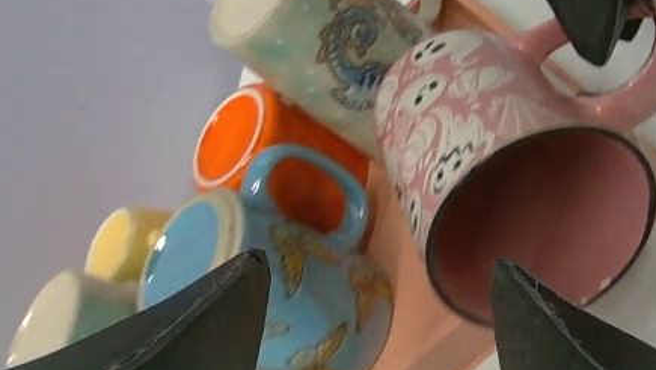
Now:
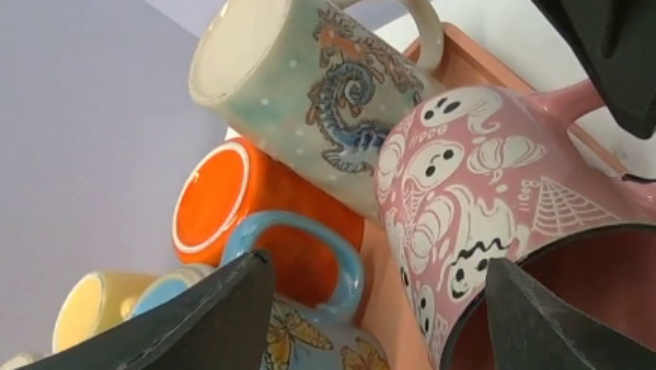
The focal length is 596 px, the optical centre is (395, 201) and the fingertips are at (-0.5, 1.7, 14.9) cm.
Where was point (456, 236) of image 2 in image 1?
[437, 147]
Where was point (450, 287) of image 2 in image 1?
[432, 187]
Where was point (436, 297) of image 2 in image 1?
[422, 197]
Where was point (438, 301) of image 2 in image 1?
[423, 200]
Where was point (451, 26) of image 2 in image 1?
out of view
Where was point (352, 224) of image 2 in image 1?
[357, 161]
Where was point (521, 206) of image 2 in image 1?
[489, 118]
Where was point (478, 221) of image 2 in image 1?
[455, 132]
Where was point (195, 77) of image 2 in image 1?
[216, 21]
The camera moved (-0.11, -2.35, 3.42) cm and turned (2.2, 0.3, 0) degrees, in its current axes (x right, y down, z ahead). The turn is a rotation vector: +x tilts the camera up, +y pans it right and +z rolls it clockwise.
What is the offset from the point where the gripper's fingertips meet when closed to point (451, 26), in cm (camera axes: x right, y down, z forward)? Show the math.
Match in image 1: out of view, so can't triangulate
Depth ≈ 36.7 cm
Right of the camera = (x - centre x) * depth / focal length = (451 - 395) * 36.7 / 596 = 3.4 cm
Down from the camera = (y - centre y) * depth / focal length = (26 - 201) * 36.7 / 596 = -10.8 cm
Offset = (right, down, depth) - fingertips = (3.4, -10.8, 36.7) - (-0.5, 1.7, 14.9) = (3.9, -12.5, 21.8) cm
Between the fingers? no
